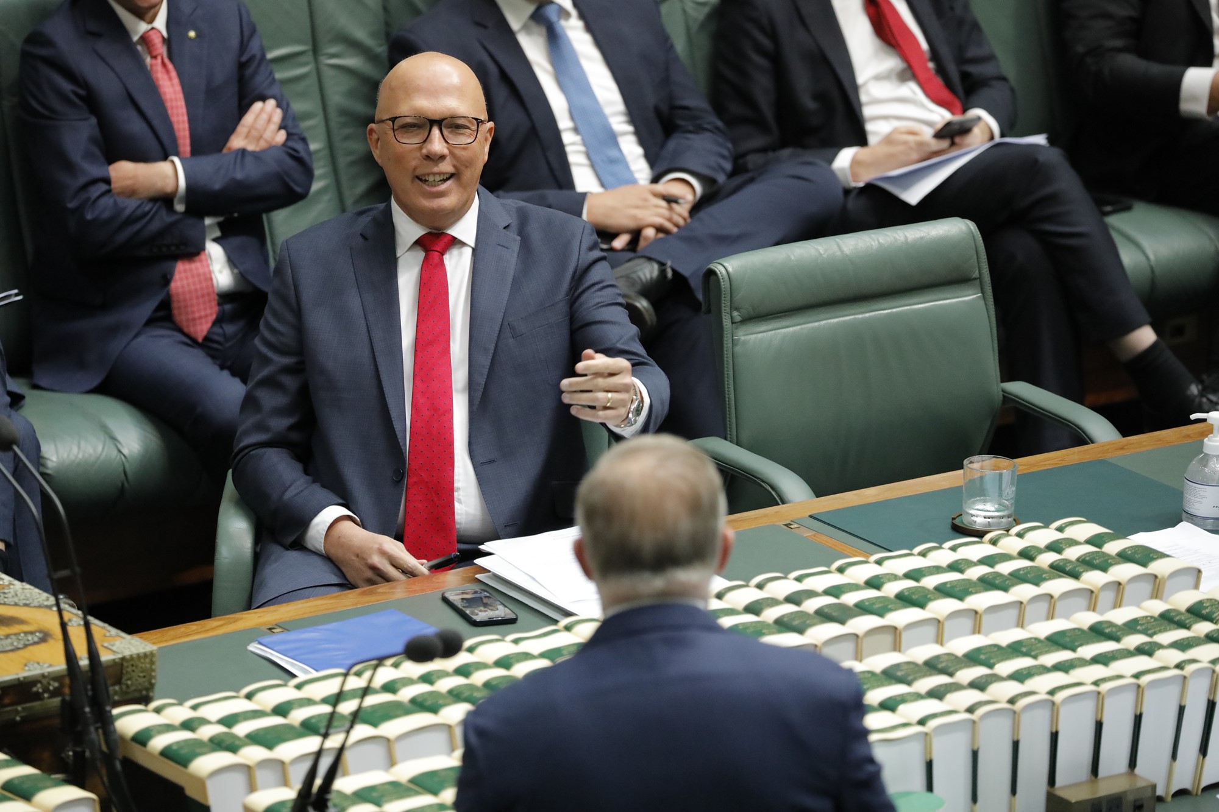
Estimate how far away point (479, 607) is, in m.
12.619
